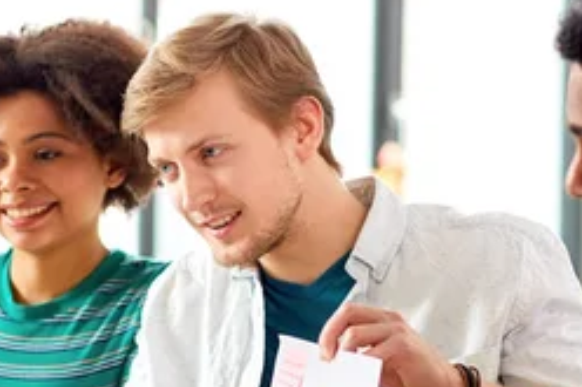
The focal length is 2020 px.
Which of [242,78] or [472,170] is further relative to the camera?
[472,170]

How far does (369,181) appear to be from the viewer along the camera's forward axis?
2742 mm

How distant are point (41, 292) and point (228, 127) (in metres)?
0.59

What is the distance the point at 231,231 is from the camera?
2579mm

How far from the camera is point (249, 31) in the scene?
2655 millimetres

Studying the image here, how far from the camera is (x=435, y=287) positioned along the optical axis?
8.59ft

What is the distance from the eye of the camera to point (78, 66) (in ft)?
9.95

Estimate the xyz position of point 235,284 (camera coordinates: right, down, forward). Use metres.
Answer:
(-0.07, 0.12, 2.70)

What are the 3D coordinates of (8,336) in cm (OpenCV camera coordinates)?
(-42, 21, 299)

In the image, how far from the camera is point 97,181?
3.07m

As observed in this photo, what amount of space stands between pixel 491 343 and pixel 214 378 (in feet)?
1.22

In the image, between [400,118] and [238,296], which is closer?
[238,296]

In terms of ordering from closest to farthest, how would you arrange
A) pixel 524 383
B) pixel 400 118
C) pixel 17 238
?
pixel 524 383 → pixel 17 238 → pixel 400 118

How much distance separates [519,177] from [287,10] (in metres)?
0.93

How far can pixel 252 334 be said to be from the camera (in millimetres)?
2646

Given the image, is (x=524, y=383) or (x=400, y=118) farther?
(x=400, y=118)

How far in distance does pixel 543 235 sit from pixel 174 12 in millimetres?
2913

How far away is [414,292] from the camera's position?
8.60ft

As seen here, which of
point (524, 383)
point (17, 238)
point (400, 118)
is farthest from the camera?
point (400, 118)

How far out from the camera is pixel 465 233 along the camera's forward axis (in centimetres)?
266

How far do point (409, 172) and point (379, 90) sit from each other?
252mm

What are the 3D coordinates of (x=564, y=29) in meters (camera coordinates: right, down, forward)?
(0.25, -0.15, 1.90)

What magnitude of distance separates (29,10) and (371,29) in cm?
106
